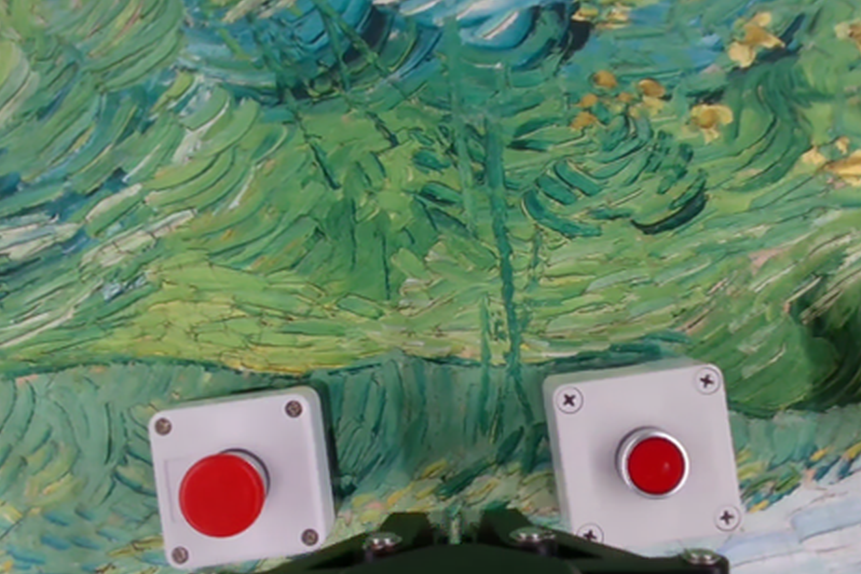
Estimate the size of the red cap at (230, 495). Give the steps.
Physical size ≈ 3.5 cm
Endpoints: (179, 495), (265, 495)
Apparent size = 265 - 179 = 86 px
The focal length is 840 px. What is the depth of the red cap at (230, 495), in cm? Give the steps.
Distance from the camera = focal length × physical size / apparent size = 840 × 3.5 / 86 = 34.2 cm
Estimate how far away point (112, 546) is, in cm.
44.3
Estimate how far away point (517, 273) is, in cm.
44.4
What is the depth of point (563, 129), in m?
0.443
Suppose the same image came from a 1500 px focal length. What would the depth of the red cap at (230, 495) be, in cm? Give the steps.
Distance from the camera = focal length × physical size / apparent size = 1500 × 3.5 / 86 = 61.0 cm
